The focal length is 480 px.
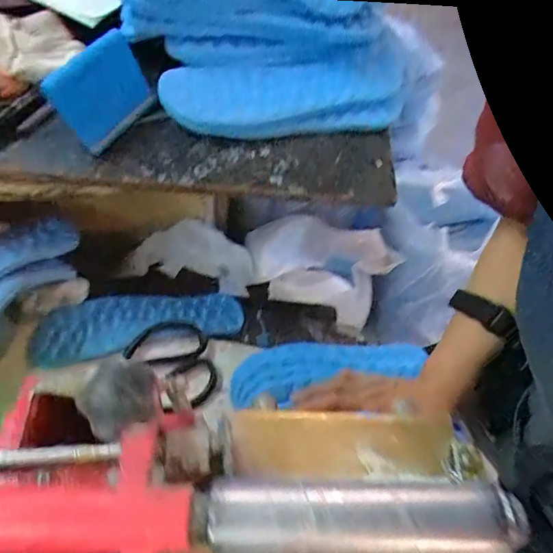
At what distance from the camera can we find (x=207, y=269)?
64.4 cm

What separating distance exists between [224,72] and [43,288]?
12.40 inches

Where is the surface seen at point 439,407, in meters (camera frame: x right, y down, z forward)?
(0.161, 0.130, 0.472)

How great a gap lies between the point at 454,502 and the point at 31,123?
498mm

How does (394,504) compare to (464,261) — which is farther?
(464,261)

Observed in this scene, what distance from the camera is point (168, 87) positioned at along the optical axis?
19.81 inches

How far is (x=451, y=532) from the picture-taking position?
0.814 ft

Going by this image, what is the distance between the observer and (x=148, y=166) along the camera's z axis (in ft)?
1.539

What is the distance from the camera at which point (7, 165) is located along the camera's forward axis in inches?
18.16

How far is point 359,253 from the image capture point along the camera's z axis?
1017 millimetres

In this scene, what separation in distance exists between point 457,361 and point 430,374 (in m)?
0.030

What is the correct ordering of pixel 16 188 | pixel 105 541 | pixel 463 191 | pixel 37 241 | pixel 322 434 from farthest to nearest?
pixel 463 191 > pixel 37 241 > pixel 16 188 > pixel 322 434 > pixel 105 541

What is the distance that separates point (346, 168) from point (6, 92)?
366 mm

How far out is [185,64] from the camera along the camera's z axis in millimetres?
521

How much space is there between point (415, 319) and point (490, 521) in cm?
73.7

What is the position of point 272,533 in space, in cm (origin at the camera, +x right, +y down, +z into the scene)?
(-0.2, 13.3, 24.7)

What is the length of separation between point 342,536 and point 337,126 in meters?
0.407

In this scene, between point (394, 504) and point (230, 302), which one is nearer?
point (394, 504)

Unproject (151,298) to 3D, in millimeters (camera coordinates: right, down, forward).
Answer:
(-156, 28, 594)

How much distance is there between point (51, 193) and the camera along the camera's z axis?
468 mm

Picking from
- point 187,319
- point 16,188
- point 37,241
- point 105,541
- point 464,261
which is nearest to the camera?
point 105,541

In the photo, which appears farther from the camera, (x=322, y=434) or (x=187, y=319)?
(x=187, y=319)

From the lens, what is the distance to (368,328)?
38.28 inches
